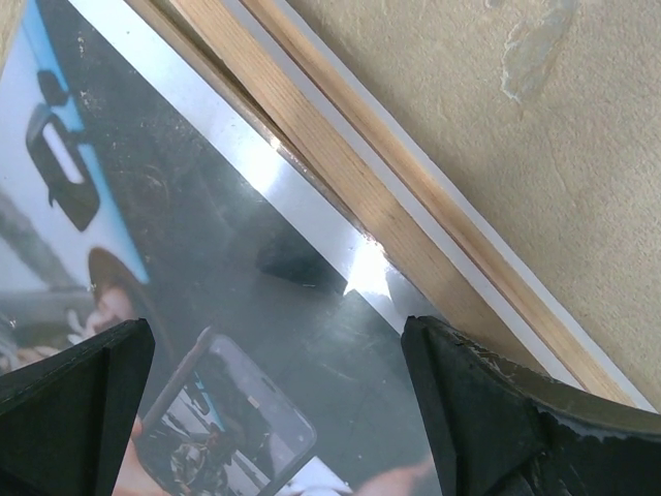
Question: Compute the depth of the frame rail at (397, 218) in camera coordinates. Roughly is fine. Not visible? Then just say "none".
Answer: 14 centimeters.

Question: Give the depth of the spot at (474, 466) relative to the camera. Roughly is fine.
Answer: That's 10 centimeters.

